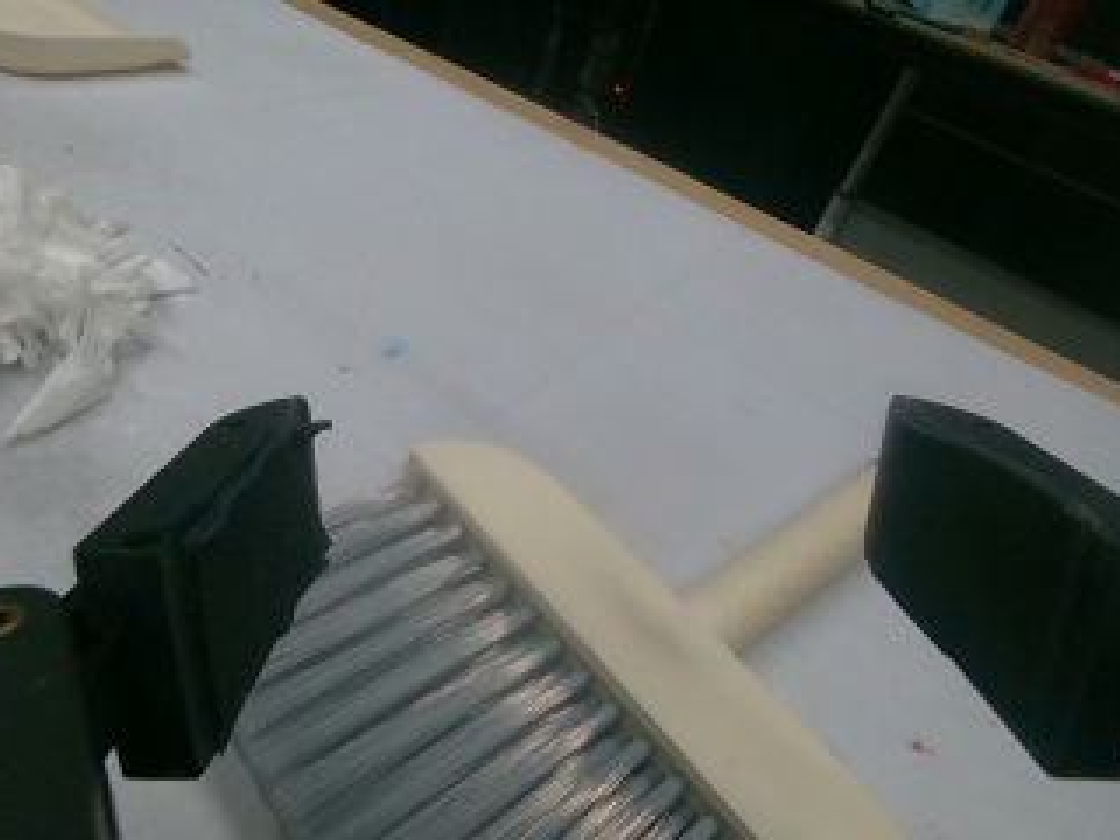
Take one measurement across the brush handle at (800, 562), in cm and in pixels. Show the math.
Real size ≈ 2.1 cm
Opposite edges: (778, 532), (820, 588)
Size in the image = √((820 - 778)² + (588 - 532)²) = 70 px
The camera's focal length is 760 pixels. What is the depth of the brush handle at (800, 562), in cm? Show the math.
Depth = focal length · real size / size in the image = 760 · 2.1 / 70 = 22.8 cm
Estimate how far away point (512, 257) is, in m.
0.350
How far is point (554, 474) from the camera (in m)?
0.245
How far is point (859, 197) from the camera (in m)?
1.592
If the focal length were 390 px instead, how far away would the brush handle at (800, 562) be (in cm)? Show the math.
Depth = focal length · real size / size in the image = 390 · 2.1 / 70 = 11.7 cm
